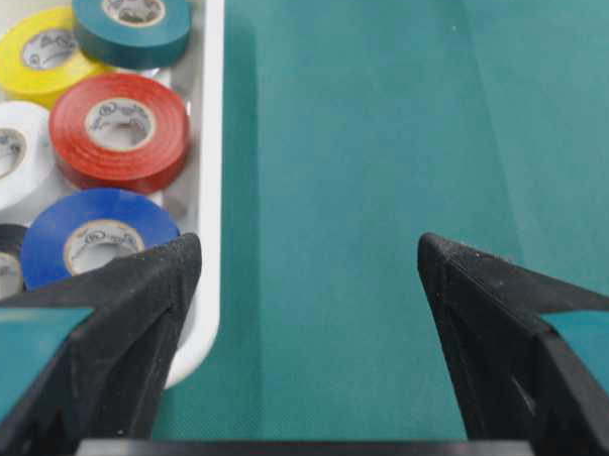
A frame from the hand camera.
lens-to-blue roll at (96, 229) distance: 0.314 metres
the surface at (399, 164) vs the surface at (26, 351) farther: the surface at (399, 164)
depth of the surface at (120, 418): 0.126 metres
the surface at (556, 321) depth: 0.099 metres
